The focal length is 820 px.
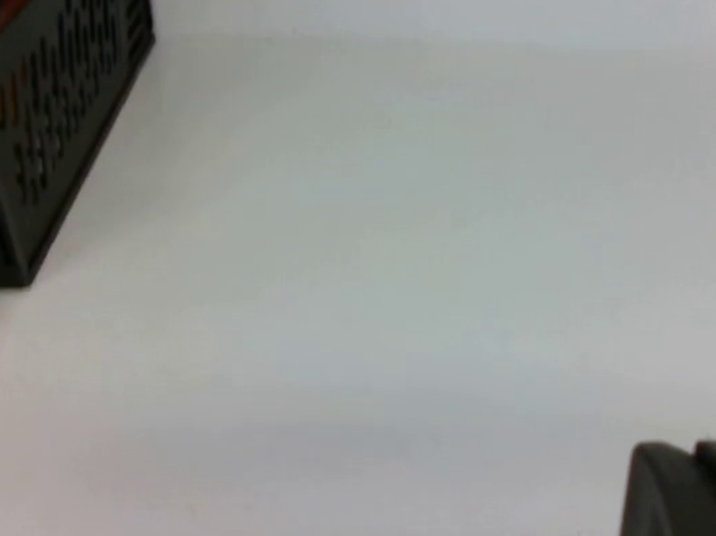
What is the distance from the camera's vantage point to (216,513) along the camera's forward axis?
0.275 metres

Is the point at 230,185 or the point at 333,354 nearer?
the point at 333,354

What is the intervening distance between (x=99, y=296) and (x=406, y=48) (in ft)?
0.984

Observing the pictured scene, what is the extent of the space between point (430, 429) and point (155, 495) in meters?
0.101

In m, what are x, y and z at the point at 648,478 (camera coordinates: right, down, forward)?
(0.038, 0.027, 0.107)

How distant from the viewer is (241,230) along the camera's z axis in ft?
1.303

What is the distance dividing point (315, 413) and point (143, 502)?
0.069 metres

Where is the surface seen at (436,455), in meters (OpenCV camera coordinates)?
(0.028, 0.068, 0.297)

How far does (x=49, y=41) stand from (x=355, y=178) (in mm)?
159

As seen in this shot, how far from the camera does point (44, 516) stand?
0.271 metres

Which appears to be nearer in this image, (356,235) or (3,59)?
(3,59)

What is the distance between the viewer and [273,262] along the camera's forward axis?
0.378 m

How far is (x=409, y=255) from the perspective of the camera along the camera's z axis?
387 millimetres

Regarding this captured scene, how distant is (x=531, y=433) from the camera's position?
0.307 m

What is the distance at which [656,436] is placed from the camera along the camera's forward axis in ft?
1.012

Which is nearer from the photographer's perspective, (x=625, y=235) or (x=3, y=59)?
(x=3, y=59)

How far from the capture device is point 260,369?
0.326m
